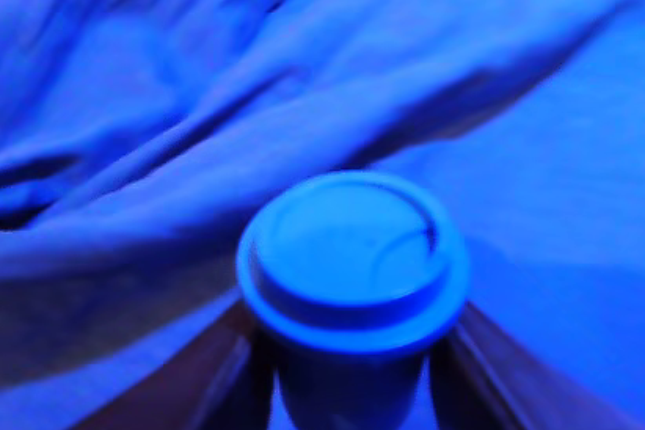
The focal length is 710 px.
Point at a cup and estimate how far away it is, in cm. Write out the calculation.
Position in the image: (353, 267)
Edges: (271, 341), (469, 263)
Size in the image = √((469 - 271)² + (341 - 263)²) = 213 px
Real size ≈ 3.0 cm
Distance = focal length × real size / size in the image = 710 × 3.0 / 213 = 10.0 cm
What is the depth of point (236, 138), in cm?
19.9
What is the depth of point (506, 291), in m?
0.215
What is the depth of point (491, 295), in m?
0.213
